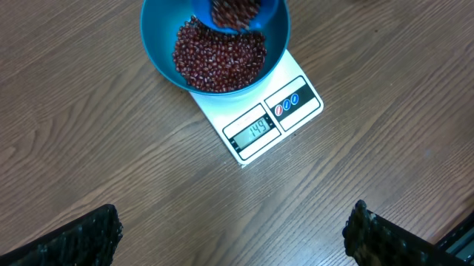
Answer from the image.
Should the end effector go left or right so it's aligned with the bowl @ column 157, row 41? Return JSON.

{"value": "left"}

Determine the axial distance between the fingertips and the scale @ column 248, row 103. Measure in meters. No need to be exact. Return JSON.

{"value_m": 0.26}

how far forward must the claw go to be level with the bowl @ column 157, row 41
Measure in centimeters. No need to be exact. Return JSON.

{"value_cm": 24}

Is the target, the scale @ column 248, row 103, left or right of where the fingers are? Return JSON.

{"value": "right"}

